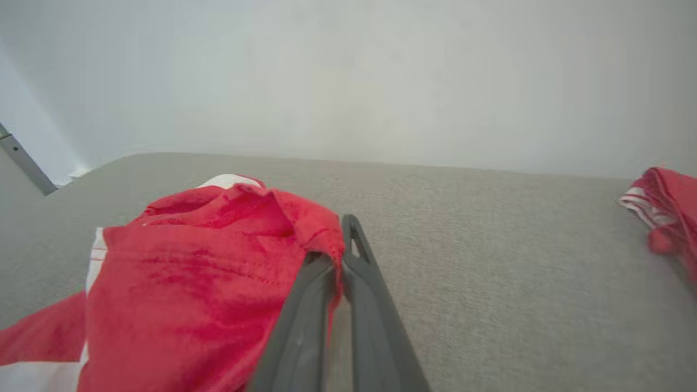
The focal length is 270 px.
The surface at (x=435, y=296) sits 0.187 meters from the camera.
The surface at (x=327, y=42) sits 0.447 meters from the camera.
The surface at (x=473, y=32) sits 0.380 meters from the camera.
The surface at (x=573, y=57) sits 0.359 meters from the camera.
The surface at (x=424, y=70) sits 0.427 meters from the camera.
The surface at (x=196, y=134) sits 0.647 meters from the camera.
